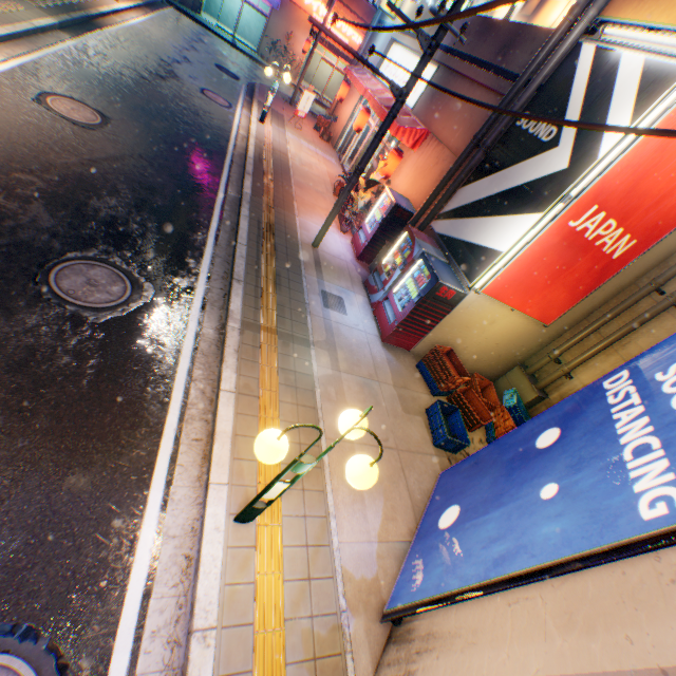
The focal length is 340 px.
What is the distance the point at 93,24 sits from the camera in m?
12.6

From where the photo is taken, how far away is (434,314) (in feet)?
25.5

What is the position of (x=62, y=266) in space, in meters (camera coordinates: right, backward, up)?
(-4.28, -5.26, 1.11)

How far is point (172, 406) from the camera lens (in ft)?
15.5

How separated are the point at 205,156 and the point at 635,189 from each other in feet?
35.2

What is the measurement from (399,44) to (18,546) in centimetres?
2036

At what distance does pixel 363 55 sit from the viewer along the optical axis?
18.5 meters

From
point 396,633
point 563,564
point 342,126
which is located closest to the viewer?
point 563,564

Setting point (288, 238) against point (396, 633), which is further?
point (288, 238)

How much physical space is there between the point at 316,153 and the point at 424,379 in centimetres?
1334

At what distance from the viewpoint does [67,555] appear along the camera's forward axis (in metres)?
3.23

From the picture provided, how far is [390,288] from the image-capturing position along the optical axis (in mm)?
8664

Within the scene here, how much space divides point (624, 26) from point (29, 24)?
14577 millimetres

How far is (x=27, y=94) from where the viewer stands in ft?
25.3

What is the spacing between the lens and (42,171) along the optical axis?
636 centimetres

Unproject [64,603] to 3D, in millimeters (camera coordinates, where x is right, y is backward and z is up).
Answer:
(-2446, -3027, -2379)

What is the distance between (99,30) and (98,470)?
55.5 ft

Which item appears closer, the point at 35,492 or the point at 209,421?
the point at 35,492

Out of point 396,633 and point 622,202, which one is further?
point 622,202

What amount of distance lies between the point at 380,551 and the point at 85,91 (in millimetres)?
12952

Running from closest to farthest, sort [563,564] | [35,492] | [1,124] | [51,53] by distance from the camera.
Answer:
[563,564], [35,492], [1,124], [51,53]

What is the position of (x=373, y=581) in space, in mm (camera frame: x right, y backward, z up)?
(458, -4379, -3154)

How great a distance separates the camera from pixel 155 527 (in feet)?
12.2
